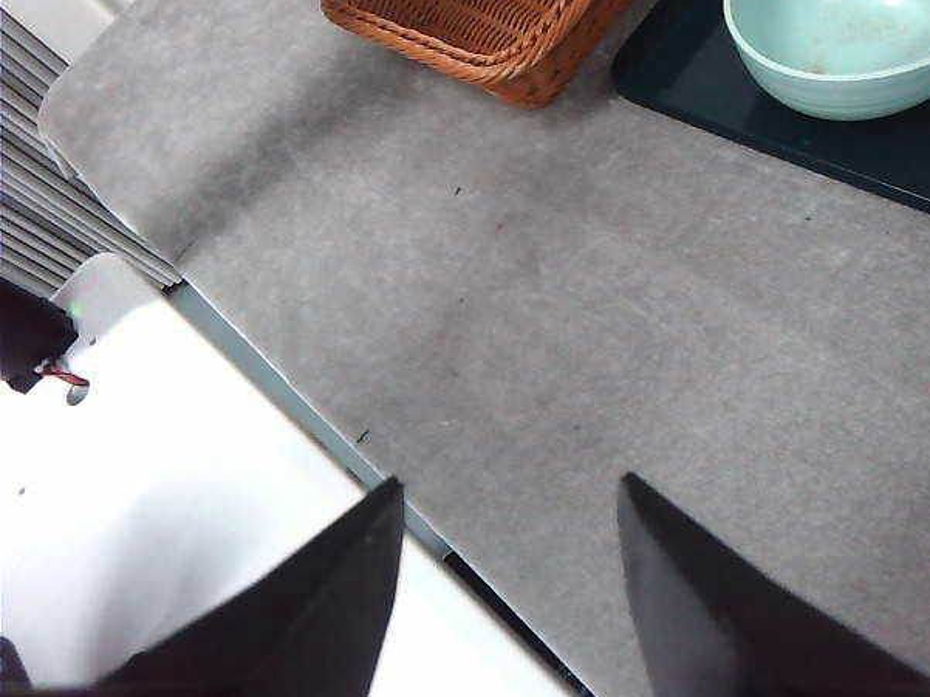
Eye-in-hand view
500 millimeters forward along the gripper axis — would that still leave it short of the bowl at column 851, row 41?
no

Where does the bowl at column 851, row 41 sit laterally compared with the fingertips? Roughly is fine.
right 0.18 meters

